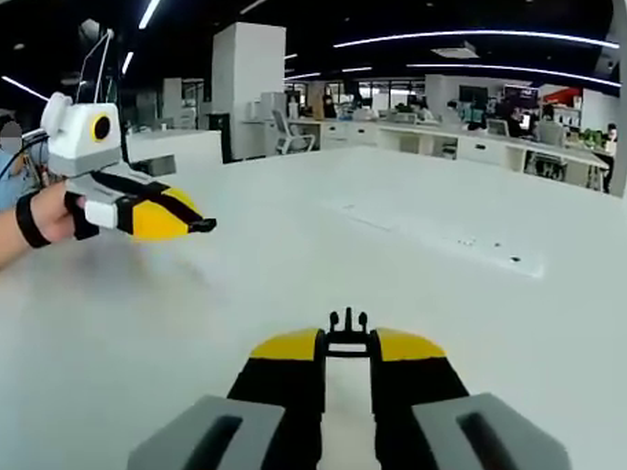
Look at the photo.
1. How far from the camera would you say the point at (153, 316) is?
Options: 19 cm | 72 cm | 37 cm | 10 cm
19 cm
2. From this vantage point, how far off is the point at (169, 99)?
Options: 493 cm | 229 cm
493 cm
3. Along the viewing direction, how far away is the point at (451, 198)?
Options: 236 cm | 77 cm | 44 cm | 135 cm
44 cm
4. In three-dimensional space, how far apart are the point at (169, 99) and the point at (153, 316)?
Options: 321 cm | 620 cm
620 cm
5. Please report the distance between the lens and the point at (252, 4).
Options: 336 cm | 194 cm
336 cm
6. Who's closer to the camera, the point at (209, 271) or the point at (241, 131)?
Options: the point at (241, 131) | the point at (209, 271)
the point at (209, 271)
